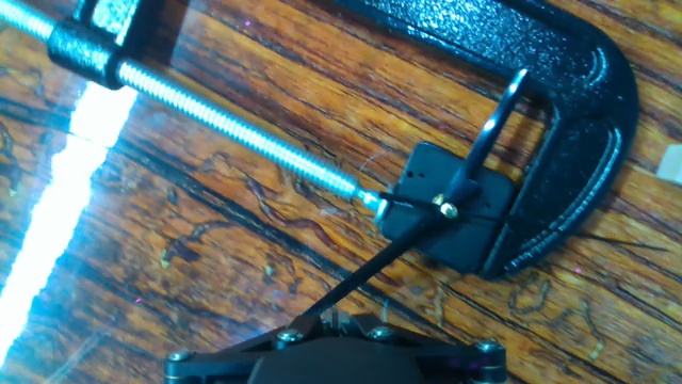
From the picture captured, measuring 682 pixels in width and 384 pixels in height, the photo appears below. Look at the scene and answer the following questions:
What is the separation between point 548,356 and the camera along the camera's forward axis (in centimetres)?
27.1

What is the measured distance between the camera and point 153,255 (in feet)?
0.95

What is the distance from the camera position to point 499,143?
0.852 ft

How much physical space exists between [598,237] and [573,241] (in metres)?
0.01

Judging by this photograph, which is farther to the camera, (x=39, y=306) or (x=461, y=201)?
(x=39, y=306)

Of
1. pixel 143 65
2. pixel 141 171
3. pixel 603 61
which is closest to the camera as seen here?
pixel 603 61

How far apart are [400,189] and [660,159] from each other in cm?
13.7

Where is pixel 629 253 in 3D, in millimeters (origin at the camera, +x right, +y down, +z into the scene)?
(153, 35, 259)

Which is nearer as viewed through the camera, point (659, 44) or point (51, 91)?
point (659, 44)

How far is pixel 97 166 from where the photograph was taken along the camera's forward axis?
0.29 meters

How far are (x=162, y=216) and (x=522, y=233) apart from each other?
20.3cm

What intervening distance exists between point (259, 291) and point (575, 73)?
0.683 ft

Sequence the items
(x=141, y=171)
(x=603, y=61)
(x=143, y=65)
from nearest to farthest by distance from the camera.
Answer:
(x=603, y=61) < (x=143, y=65) < (x=141, y=171)

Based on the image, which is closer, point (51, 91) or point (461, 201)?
point (461, 201)

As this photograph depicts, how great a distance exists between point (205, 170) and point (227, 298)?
77 mm

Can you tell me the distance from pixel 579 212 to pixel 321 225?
0.14 metres

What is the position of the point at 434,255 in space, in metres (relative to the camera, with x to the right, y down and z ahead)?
(0.046, 0.035, 0.247)

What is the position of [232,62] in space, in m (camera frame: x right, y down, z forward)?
(-0.063, -0.070, 0.271)

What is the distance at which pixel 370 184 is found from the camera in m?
0.27

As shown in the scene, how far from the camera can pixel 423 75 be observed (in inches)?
10.27

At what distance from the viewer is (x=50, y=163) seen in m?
0.29

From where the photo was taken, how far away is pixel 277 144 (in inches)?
9.99

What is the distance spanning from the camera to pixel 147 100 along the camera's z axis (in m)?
0.28
